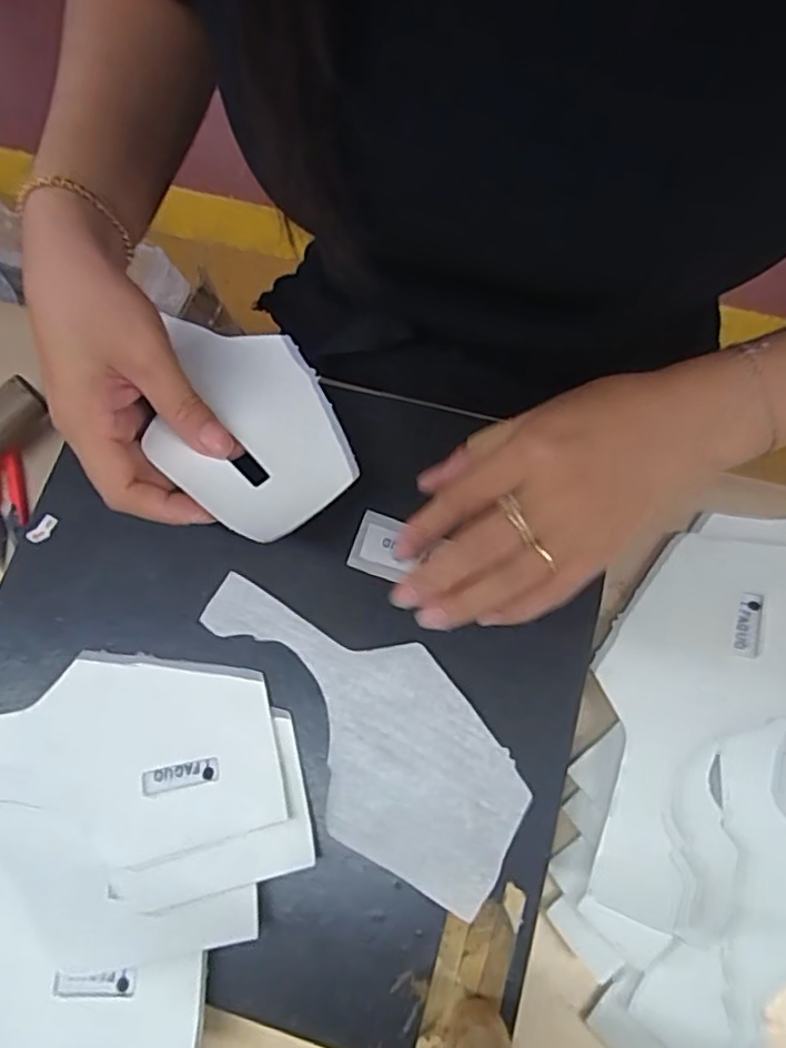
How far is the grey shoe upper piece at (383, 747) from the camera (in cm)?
32.6
